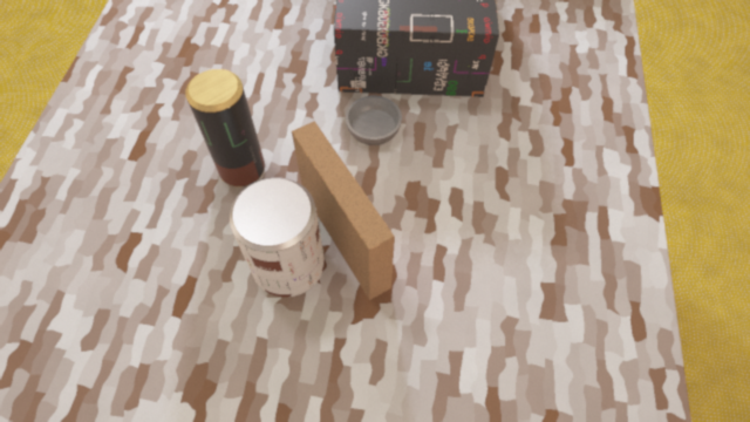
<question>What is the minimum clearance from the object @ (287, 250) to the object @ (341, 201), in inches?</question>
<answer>0.6 in</answer>
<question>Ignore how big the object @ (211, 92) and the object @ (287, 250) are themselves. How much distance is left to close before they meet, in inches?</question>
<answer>2.8 in</answer>
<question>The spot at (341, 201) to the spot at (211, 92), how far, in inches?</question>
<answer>6.4 in</answer>
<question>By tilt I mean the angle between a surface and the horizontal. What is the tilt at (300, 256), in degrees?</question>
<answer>90 deg</answer>
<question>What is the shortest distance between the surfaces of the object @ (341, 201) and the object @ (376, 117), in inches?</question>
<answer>2.6 in</answer>
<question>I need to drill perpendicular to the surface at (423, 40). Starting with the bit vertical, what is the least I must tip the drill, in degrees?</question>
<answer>90 deg</answer>
